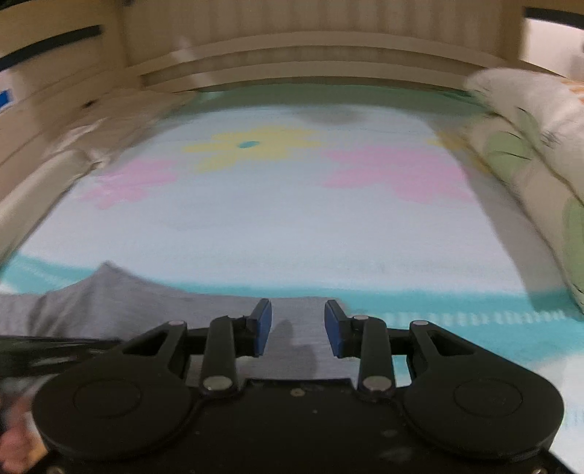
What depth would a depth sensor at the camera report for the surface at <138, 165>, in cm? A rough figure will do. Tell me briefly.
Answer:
Close to 66 cm.
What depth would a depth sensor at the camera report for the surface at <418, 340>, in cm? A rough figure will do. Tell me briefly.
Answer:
Close to 8 cm.
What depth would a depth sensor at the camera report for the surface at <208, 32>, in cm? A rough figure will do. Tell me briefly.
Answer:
Close to 94 cm.
